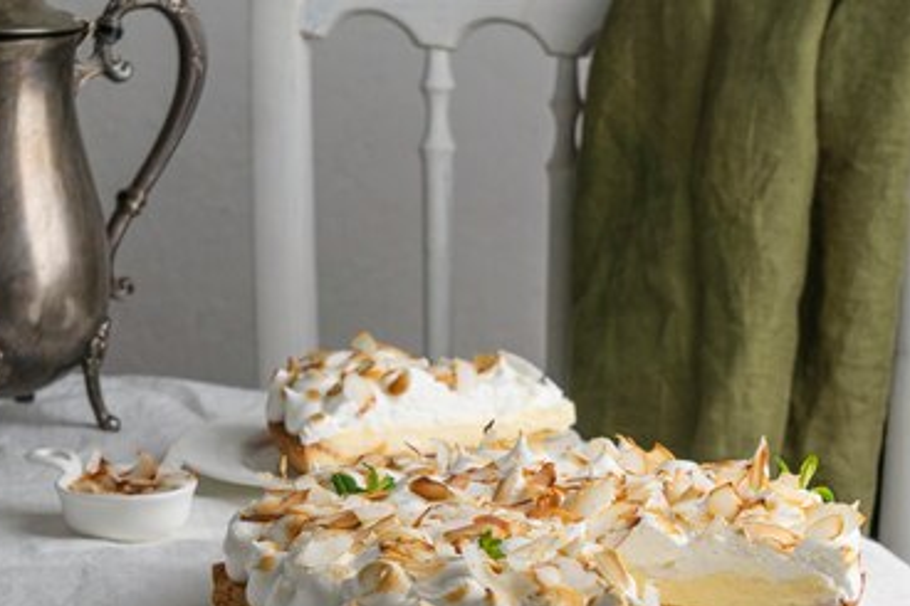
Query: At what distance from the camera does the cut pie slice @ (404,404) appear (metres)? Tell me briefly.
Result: Depth: 1.48 m.
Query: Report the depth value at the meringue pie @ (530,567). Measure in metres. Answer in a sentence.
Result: Its depth is about 1.18 m.
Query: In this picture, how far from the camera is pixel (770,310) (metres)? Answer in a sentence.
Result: I'd estimate 1.71 m.
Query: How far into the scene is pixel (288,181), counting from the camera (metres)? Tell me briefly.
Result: Roughly 1.72 m from the viewpoint.
